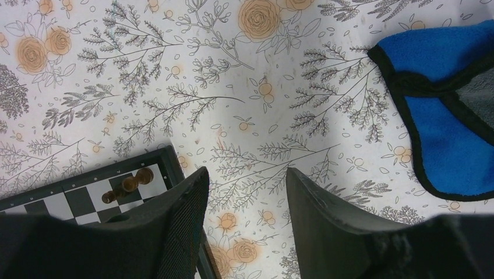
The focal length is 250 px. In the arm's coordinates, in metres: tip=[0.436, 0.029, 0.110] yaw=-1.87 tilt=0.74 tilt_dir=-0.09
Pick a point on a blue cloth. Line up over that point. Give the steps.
Blue cloth: pixel (433, 52)
Where the gripper would land: (268, 145)
Error right in the image ≈ 0.126 m
Error up in the image ≈ 0.078 m
Image right, in the arm's axes = (cos(yaw), sin(yaw)) = (cos(-1.87), sin(-1.87)) = (-0.295, -0.956)
Image up, in the arm's axes = (-sin(yaw), cos(yaw)) = (0.956, -0.295)
Move = error right × image right + error up × image up = 0.126 × (-0.295, -0.956) + 0.078 × (0.956, -0.295) = (0.037, -0.143) m
Target = tip + move = (0.436, 0.029) + (0.037, -0.143) = (0.473, -0.114) m
Length of the move = √(0.037² + (-0.143)²) = 0.148 m
Lined up before the move (within 0.02 m)? 0.148 ≥ 0.02, so no
